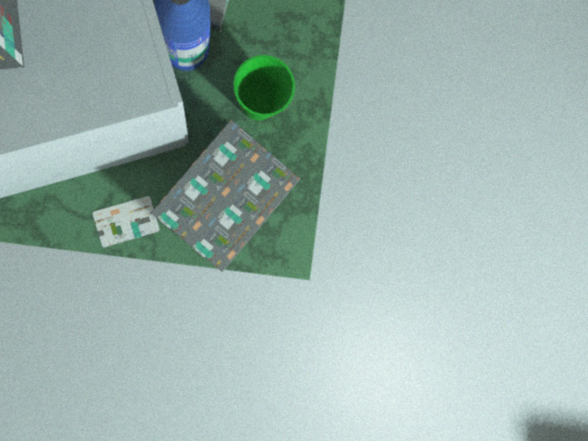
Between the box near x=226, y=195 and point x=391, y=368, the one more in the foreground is the box near x=226, y=195.
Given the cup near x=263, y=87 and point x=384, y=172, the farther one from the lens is point x=384, y=172.
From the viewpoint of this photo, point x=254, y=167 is 77.8 centimetres away.
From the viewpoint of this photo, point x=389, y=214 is 186.8 centimetres away.
